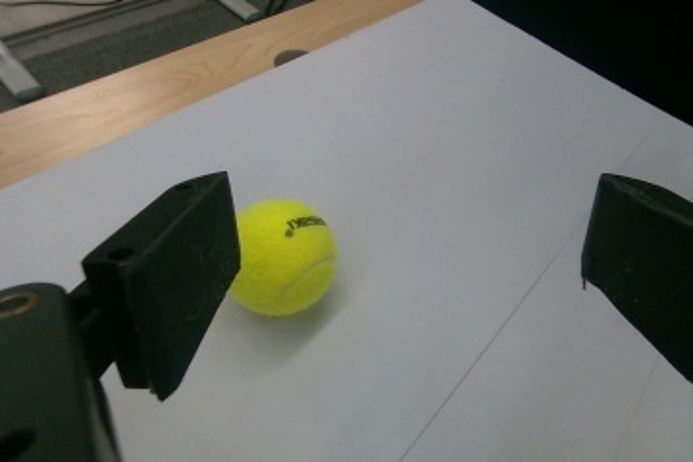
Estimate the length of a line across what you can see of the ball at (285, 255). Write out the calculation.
Actual size ~ 6.2 cm
Edges: (280, 317), (290, 201)
Apparent size = sqrt((290 - 280)**2 + (317 - 201)**2) = 116 px
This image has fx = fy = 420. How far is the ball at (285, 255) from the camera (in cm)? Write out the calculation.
Distance = focal length * actual size / apparent size = 420 * 6.2 / 116 = 22.4 cm
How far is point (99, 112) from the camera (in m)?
0.35
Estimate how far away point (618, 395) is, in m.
0.26
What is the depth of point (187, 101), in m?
0.38
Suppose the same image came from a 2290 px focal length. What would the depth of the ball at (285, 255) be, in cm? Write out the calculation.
Distance = focal length * actual size / apparent size = 2290 * 6.2 / 116 = 122.4 cm
